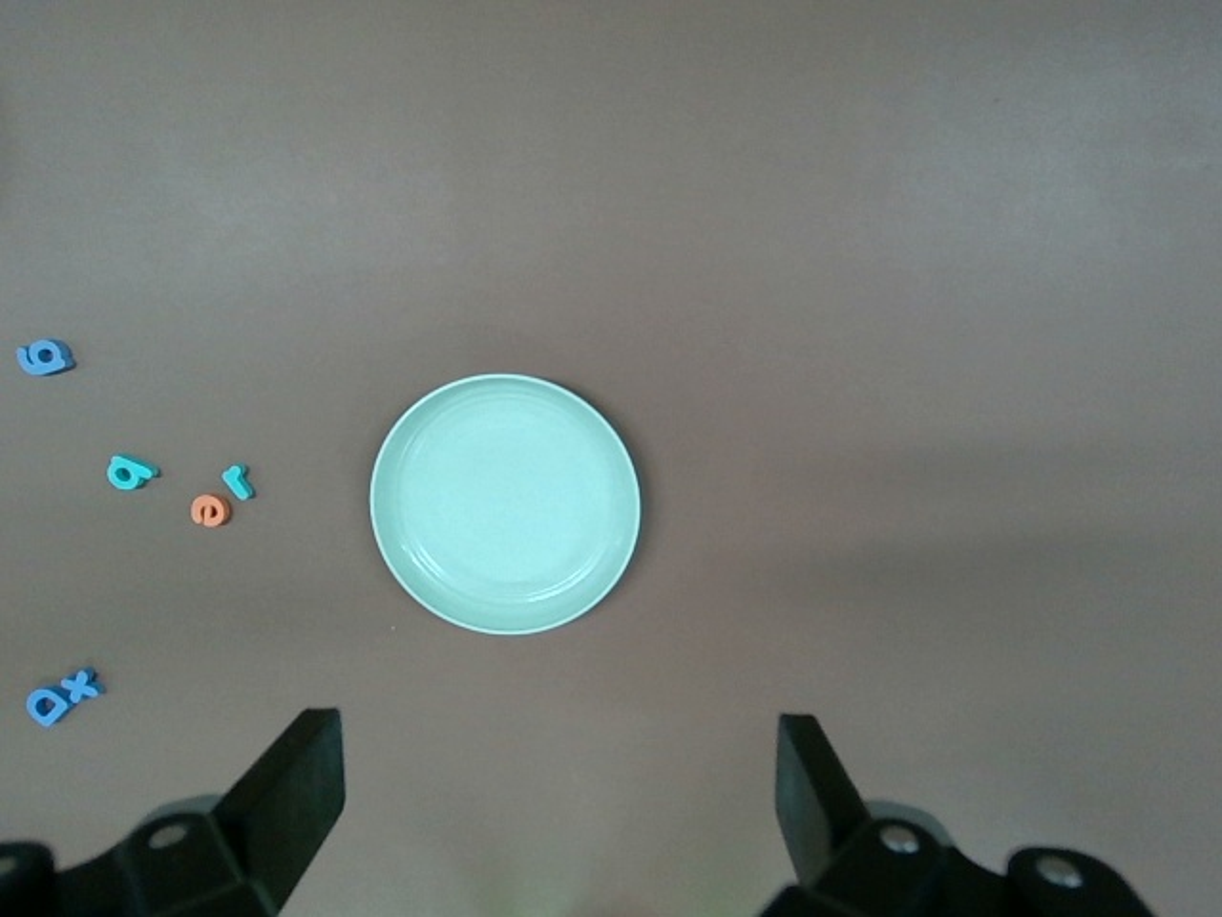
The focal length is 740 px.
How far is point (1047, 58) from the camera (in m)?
0.49
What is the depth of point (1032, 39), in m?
0.49
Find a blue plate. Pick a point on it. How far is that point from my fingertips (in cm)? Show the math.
Where the fingertips would meet: pixel (567, 730), depth ≈ 16.4 cm
Blue plate: pixel (503, 491), depth ≈ 56.1 cm
Ahead = object depth - fingertip depth = 56.1 - 16.4 = 39.7 cm
Right of the fingertips ≈ -7.4 cm
Down from the fingertips ≈ -3.7 cm
Total distance = √(ahead² + right² + down²) = √(39.7² + (-7.4)² + (-3.7)²) = 40.6 cm
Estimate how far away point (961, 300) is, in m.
0.53
